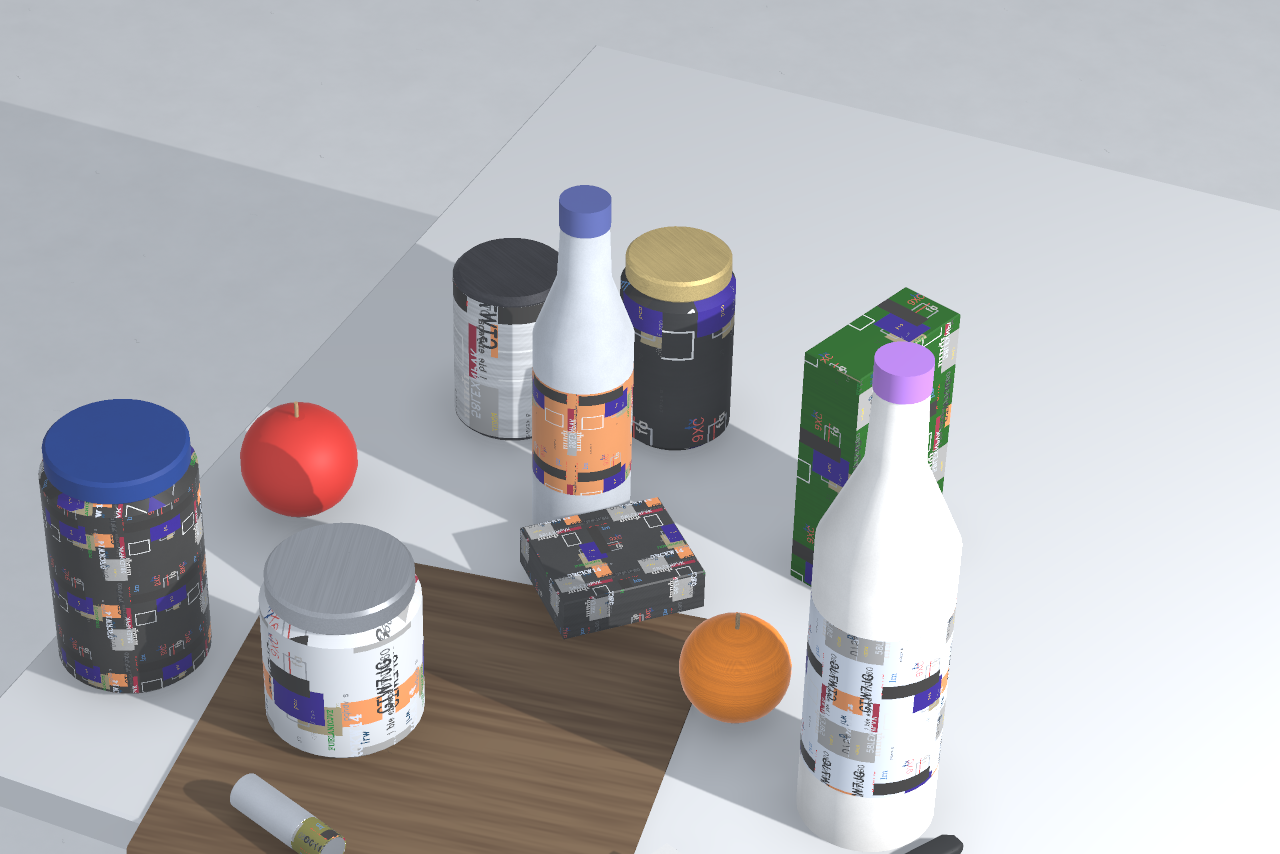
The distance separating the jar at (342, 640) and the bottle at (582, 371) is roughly 24 cm.
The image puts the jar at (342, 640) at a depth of 170 cm.
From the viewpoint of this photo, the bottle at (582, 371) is 183 cm away.
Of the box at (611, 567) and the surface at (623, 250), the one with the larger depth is the surface at (623, 250).
